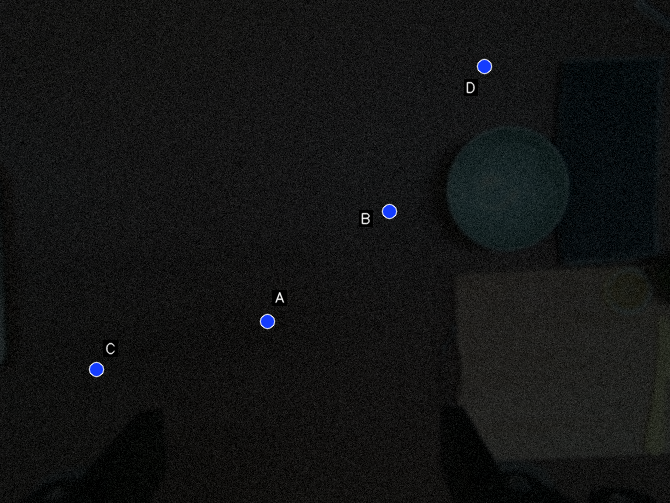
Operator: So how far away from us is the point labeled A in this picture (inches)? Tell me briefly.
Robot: Maybe 22.5 in.
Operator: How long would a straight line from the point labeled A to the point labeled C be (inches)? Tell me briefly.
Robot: That's roughly 8.7 in.
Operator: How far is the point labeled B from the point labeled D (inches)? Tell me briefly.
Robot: They're about 7.9 in apart.
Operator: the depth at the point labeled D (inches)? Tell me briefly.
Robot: The point labeled D sits about 21.2 in away.
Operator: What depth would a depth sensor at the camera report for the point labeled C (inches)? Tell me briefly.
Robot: Maybe 22.8 in.
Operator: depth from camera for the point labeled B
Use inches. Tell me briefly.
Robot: It's about 22.0 in away.
